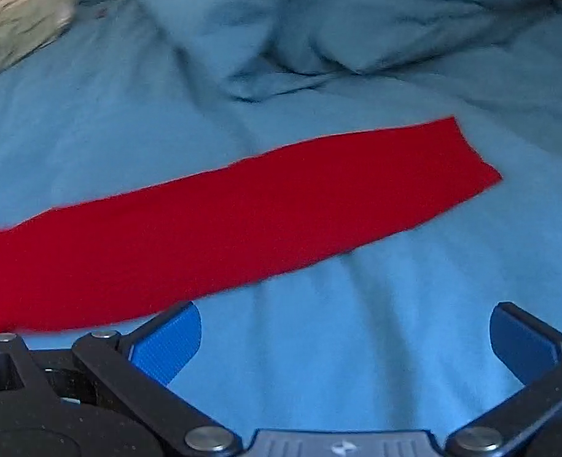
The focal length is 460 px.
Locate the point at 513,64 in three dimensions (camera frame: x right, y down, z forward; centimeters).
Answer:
(23.7, -17.2, 41.1)

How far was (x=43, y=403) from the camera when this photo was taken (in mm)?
66

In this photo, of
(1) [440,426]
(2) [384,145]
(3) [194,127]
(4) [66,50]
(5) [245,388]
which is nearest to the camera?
(1) [440,426]

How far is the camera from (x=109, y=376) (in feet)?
0.264

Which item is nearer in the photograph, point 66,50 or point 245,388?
point 245,388

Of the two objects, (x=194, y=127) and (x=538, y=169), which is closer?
(x=538, y=169)

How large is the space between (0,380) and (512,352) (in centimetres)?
12.3

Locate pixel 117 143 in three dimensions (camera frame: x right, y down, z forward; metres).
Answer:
(-0.197, -0.099, 0.520)

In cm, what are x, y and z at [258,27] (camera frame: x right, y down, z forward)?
(-2.6, -18.8, 40.6)

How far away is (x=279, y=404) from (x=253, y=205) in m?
0.162

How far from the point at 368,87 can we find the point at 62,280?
33.0 centimetres

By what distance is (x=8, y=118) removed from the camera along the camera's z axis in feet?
2.595

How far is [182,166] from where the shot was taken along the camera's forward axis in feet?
1.418

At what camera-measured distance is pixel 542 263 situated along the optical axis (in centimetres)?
24.3

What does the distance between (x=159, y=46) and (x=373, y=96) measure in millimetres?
468

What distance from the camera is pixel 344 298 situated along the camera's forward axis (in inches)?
10.76

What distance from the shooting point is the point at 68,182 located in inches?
19.55

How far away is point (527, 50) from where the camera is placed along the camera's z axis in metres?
0.426

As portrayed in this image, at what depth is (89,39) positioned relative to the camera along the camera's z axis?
990mm

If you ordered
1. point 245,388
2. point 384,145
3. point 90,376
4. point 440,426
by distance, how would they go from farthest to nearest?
point 384,145
point 245,388
point 440,426
point 90,376

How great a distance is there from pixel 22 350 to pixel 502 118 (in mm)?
384

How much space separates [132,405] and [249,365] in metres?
0.193

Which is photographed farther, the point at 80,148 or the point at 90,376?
the point at 80,148
